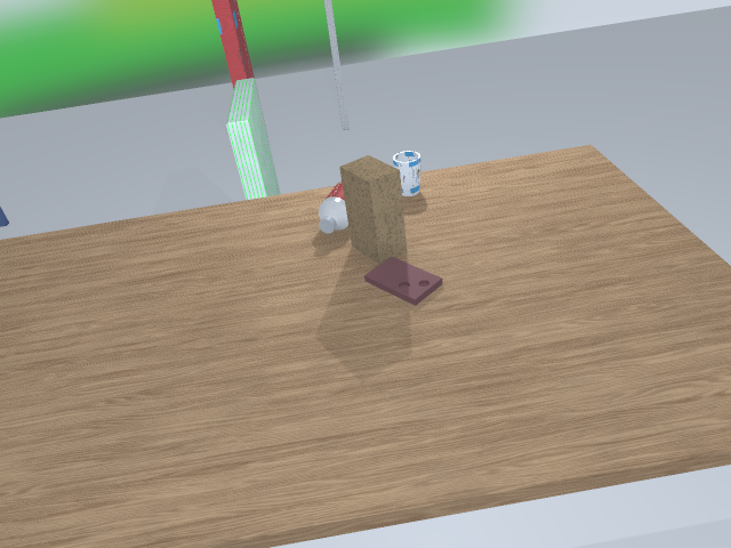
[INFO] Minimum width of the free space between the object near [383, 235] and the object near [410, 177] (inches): 5.5
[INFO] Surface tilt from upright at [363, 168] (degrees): 90
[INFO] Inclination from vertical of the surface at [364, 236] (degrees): 0
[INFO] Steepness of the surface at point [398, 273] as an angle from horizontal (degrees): 0
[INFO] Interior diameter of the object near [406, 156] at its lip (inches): 1.9
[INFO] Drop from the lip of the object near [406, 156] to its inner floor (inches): 2.8
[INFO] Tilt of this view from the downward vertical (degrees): 55
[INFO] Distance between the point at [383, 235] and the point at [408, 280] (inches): 3.6
